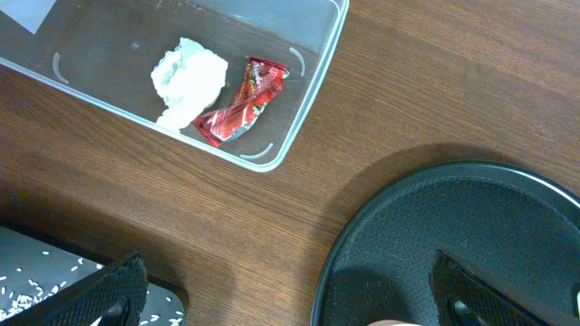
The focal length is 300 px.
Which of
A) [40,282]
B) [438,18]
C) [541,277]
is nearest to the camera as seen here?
[40,282]

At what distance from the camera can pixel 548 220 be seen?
32.8 cm

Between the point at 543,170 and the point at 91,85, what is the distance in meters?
0.535

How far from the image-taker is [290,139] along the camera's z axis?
0.332 m

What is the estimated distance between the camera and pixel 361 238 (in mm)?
313

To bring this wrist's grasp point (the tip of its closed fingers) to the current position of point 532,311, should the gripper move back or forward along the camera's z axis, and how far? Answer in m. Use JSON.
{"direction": "back", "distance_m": 0.037}

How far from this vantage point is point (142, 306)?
3.63 inches

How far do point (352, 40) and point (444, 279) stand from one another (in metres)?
0.333

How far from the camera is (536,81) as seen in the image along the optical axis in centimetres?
36.5

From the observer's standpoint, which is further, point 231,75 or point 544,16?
point 544,16

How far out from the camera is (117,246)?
0.305 metres

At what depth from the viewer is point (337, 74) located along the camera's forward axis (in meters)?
0.352

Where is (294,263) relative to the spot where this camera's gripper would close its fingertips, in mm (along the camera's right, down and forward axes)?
(5, 72, 216)

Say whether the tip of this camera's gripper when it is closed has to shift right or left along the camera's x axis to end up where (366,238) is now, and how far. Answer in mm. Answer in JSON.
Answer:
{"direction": "right", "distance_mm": 82}

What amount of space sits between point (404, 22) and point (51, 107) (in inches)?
16.95

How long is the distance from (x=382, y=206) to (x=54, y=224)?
1.142 feet

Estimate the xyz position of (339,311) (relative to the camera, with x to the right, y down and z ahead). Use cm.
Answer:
(5.0, 15.2, 30.0)

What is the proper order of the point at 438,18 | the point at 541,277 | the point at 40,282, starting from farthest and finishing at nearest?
1. the point at 438,18
2. the point at 541,277
3. the point at 40,282

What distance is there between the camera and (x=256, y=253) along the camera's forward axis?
311 mm

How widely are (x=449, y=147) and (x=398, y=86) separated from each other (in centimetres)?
9.4

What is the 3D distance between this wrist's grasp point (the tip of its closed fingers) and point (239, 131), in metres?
0.224

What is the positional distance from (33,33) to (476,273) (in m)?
0.464

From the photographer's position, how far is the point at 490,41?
37.2 cm

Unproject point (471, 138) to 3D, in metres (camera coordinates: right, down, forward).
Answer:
(0.215, -0.031, 0.347)

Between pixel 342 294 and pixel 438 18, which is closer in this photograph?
pixel 342 294

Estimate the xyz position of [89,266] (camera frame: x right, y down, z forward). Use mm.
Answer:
(-200, 102, 289)
